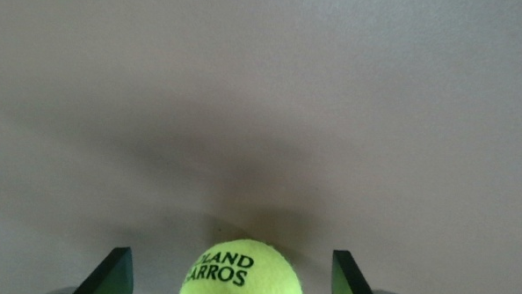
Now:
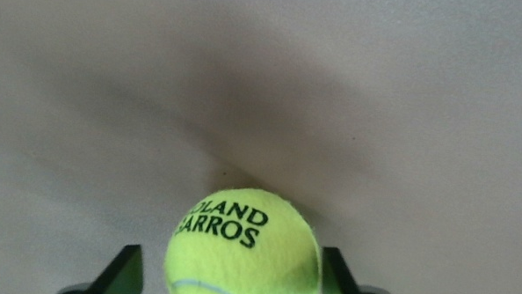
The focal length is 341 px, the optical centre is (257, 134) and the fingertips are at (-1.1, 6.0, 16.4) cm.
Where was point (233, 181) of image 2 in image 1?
[227, 235]
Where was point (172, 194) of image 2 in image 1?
[180, 252]
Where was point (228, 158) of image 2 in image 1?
[221, 217]
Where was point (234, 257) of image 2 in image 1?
out of view
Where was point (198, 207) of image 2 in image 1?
[200, 259]
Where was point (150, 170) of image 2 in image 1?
[160, 234]
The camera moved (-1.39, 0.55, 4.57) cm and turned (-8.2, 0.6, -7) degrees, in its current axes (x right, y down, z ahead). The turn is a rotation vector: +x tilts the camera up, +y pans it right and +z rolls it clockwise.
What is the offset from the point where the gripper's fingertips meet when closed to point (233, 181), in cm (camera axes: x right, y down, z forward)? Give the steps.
Same point in image 1: (227, 235)
Lens distortion: small
With the camera's turn undone = (227, 235) rotated by (8.2, -0.6, 7) degrees = (216, 179)
Disparity in x = 216 − 233 = -17 px
Pixels from centre = 216 − 257 = -41 px
Depth = (focal length × move right − pixels from centre × move ahead) ÷ disparity = (341 × (-1.39) − (-41) × 4.57) ÷ (-17) = (-473.99 − (-187.37)) ÷ (-17) = -286.62 ÷ (-17) = 16.9 cm
Right of the camera = (x − centre x) × depth ÷ focal length = (233 − 257) × 16.9 ÷ 341 = -1.2 cm
Down from the camera = (y − centre y) × depth ÷ focal length = (181 − 134) × 16.9 ÷ 341 = 2.3 cm
Offset = (right, down, depth) − fingertips = (-1.2, 2.3, 16.9) − (-1.1, 6.0, 16.4) = (-0.1, -3.7, 0.5) cm
Between the fingers? no
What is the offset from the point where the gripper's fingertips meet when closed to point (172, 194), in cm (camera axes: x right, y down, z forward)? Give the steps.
Same point in image 1: (180, 252)
Lens distortion: small
With the camera's turn undone = (180, 252) rotated by (8.2, -0.6, 7) degrees = (169, 190)
Disparity in y = 190 − 194 = -4 px, too small to triangulate
Depth ≈ 17.9 cm
Right of the camera = (x − centre x) × depth ÷ focal length = (172 − 257) × 17.9 ÷ 341 = -4.5 cm
Down from the camera = (y − centre y) × depth ÷ focal length = (194 − 134) × 17.9 ÷ 341 = 3.1 cm
Offset = (right, down, depth) − fingertips = (-4.5, 3.1, 17.9) − (-1.1, 6.0, 16.4) = (-3.4, -2.9, 1.5) cm
Between the fingers? no
